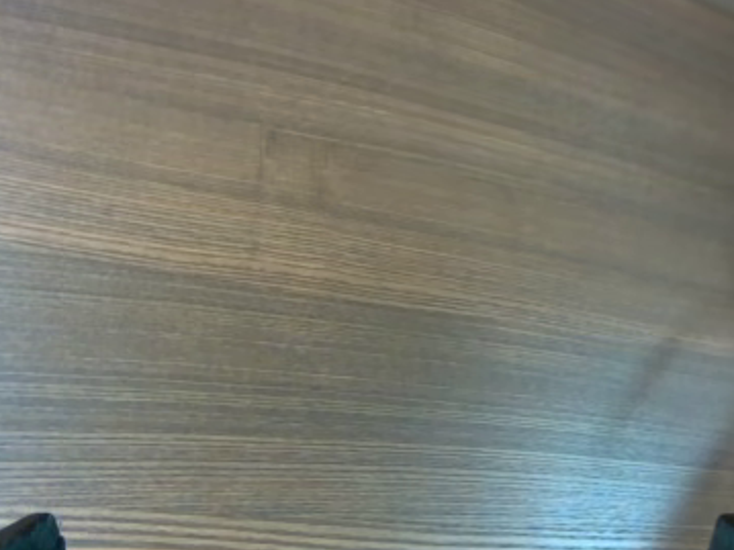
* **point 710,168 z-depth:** 22 in
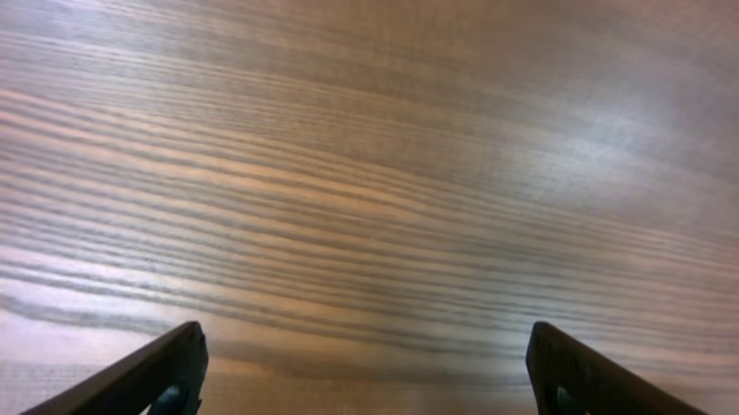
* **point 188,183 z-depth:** 8 in
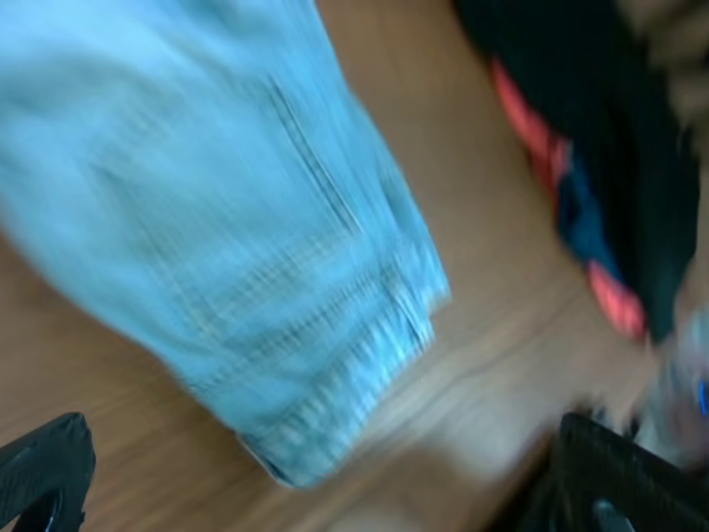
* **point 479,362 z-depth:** 17 in
